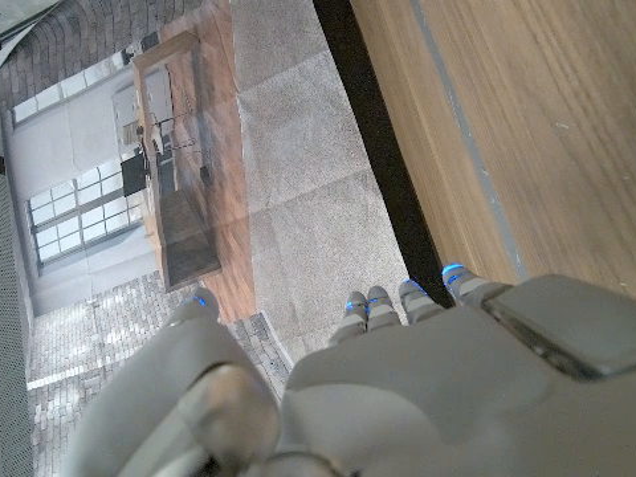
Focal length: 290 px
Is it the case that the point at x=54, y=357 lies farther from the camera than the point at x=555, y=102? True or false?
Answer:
true
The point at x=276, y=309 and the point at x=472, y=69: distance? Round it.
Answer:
40 cm
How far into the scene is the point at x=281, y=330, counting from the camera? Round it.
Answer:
49 cm
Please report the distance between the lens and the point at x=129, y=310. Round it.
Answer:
55 cm
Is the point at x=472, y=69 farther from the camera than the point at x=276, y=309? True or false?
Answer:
false
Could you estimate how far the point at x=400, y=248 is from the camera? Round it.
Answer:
51 cm
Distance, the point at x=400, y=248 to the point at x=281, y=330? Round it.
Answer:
24 cm
